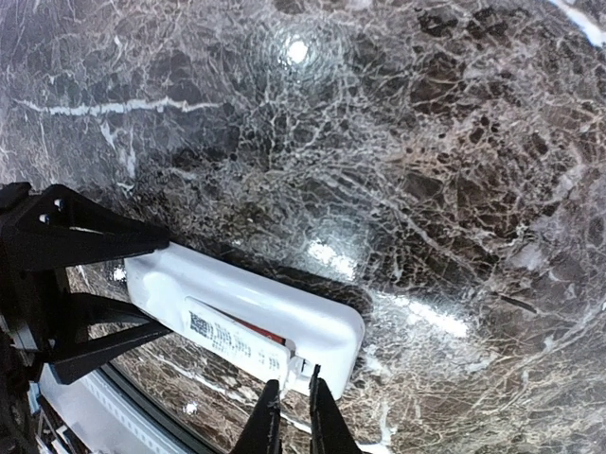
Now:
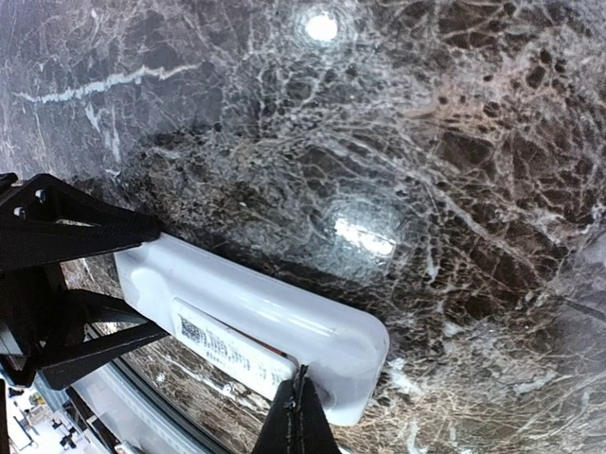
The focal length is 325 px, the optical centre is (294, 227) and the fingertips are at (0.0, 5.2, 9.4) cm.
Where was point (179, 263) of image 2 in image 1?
[190, 268]
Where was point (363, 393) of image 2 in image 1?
[343, 376]
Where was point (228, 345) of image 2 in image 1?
[233, 336]
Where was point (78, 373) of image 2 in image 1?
[87, 367]
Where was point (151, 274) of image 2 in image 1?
[164, 277]
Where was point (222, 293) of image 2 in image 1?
[231, 290]
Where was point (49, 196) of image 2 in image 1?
[66, 205]
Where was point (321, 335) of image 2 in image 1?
[313, 323]
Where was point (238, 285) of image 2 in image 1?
[244, 285]
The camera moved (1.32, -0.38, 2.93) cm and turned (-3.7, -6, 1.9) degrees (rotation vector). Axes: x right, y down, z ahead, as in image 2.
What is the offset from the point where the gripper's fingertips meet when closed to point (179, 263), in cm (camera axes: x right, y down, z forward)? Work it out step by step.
In image 1: (190, 268)
Lens distortion: small
Without the rotation = (190, 268) rotated by (3.7, 6, -1.9) degrees = (228, 249)
Shift in x = 228 - 179 = 49 px
Pixels from centre = 228 - 294 = -66 px
Depth = (focal length * move right - pixels from centre * move ahead) / shift = (325 * 1.32 - (-66) * 2.93) / 49 = (429 - (-193.38)) / 49 = 622.38 / 49 = 12.7 cm
Right of the camera ~ -4.7 cm
Down from the camera ~ 1.5 cm
From the fingertips = (right, down, depth) - fingertips = (-4.7, 1.5, 12.7) - (0.0, 5.2, 9.4) = (-4.7, -3.7, 3.3) cm
Would the fingertips close on that exact spot? no
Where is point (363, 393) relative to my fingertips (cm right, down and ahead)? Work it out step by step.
In image 1: (343, 376)
Lens distortion: too large to triangulate
Estimated depth ~ 9.2 cm
Right of the camera ~ 2.2 cm
Down from the camera ~ 5.2 cm
From the fingertips = (right, down, depth) - fingertips = (2.2, 5.2, 9.2) - (0.0, 5.2, 9.4) = (2.2, 0.0, -0.2) cm
Would the fingertips close on that exact spot? maybe
